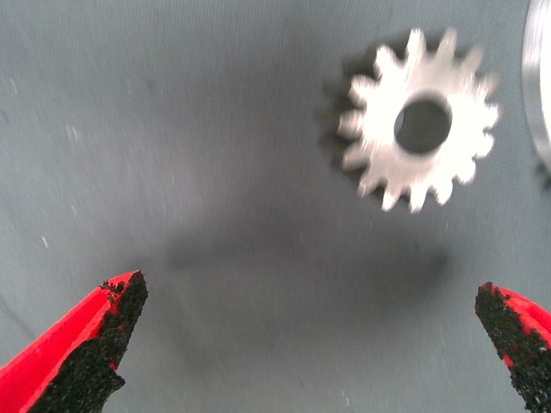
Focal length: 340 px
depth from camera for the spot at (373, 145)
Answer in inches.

~4.0 in

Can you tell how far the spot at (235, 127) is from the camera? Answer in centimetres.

~10.4 cm

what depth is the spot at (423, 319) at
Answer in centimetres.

~13.9 cm

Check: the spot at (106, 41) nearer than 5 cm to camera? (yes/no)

no

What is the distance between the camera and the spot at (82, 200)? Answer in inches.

~4.1 in

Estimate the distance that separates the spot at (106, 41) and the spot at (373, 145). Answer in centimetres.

~8.2 cm

